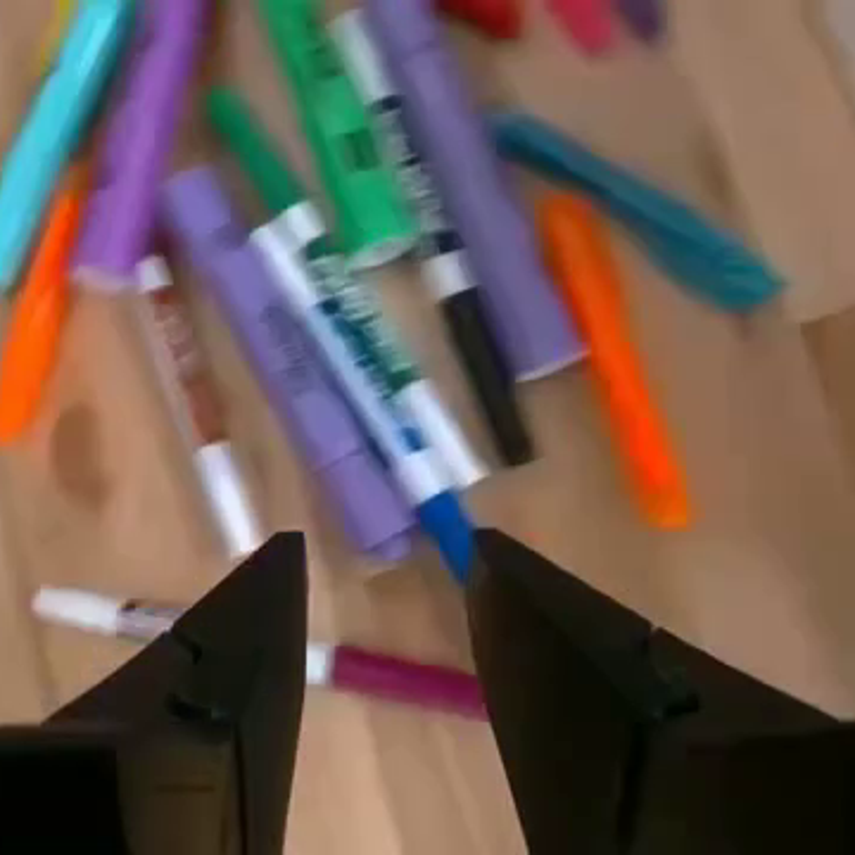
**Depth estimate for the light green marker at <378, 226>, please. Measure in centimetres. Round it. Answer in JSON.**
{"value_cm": 20}

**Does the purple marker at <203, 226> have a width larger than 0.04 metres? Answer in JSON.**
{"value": false}

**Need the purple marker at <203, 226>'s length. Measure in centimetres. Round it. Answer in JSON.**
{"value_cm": 12}

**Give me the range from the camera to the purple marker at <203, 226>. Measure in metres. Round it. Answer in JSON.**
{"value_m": 0.21}

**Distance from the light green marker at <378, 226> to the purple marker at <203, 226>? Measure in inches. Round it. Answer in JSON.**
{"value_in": 2}

